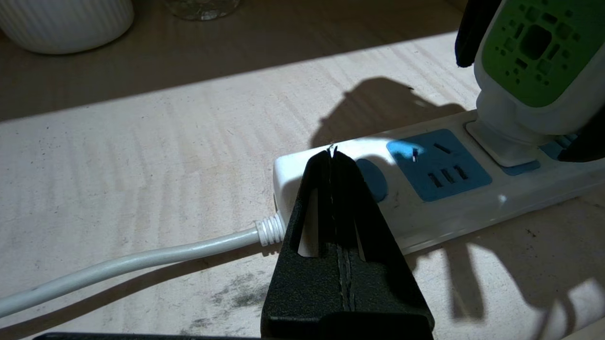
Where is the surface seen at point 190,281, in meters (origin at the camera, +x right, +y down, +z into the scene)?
(-0.046, 0.045, 0.125)

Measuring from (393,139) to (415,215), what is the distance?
37 millimetres

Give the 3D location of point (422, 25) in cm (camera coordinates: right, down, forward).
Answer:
(9.9, -11.9, 25.4)

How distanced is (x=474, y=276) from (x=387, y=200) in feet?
0.174

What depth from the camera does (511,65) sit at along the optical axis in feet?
0.362

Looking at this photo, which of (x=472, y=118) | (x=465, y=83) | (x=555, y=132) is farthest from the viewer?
(x=465, y=83)

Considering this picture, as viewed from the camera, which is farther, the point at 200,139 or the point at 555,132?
the point at 200,139

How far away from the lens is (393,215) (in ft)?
0.396

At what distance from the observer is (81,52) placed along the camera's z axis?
217mm

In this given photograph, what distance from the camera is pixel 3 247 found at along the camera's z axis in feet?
0.431

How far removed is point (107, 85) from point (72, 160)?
6.1 cm

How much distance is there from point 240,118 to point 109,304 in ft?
0.364

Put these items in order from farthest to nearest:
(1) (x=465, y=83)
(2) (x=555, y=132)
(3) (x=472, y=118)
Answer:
(1) (x=465, y=83) > (3) (x=472, y=118) > (2) (x=555, y=132)

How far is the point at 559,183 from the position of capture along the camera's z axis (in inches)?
5.28

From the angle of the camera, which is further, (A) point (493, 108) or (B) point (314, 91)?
(B) point (314, 91)

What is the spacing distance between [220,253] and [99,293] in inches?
1.95

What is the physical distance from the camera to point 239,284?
0.125 metres

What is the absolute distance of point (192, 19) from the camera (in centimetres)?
24.6

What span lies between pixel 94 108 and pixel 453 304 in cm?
21.2

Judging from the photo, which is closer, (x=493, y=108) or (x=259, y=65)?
(x=493, y=108)

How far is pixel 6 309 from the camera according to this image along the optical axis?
0.111 m

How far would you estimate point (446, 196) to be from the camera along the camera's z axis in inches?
4.94

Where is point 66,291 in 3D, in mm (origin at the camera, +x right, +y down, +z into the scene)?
(-89, 46, 115)
